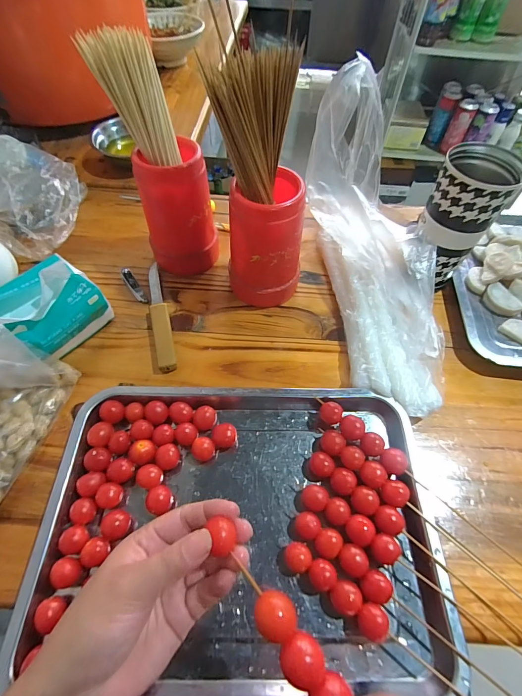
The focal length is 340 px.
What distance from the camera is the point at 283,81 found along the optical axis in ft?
0.979

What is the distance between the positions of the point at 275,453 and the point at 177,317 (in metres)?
0.217

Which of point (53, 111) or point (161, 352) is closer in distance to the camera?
point (161, 352)

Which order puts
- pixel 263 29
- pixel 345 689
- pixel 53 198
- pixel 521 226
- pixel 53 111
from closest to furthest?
1. pixel 345 689
2. pixel 53 198
3. pixel 521 226
4. pixel 53 111
5. pixel 263 29

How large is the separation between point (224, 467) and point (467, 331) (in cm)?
33.7

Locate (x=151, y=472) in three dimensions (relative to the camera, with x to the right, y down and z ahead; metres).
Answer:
(-0.105, 0.120, 0.324)

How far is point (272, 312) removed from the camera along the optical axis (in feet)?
1.484

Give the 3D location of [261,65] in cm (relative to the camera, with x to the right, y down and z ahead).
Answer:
(0.0, -23.5, 28.0)

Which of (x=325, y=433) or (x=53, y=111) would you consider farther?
(x=53, y=111)

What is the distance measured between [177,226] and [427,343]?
13.22 inches

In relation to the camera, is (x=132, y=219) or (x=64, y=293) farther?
(x=132, y=219)

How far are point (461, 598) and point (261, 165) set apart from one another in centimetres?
43.7

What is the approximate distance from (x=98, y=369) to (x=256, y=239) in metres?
0.240

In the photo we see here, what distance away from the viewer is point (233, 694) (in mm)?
247

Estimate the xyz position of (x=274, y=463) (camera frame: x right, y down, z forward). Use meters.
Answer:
(0.014, 0.118, 0.346)

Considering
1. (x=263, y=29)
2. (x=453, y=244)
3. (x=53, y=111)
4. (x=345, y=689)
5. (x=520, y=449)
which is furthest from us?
(x=263, y=29)

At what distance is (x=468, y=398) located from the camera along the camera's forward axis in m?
0.396

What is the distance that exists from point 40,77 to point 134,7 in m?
0.222

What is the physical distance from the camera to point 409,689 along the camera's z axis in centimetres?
25.0

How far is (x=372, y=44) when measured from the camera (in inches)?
77.06

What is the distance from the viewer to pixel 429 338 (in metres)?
0.389

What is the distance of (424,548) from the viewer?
0.293 meters

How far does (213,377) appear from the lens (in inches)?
15.76
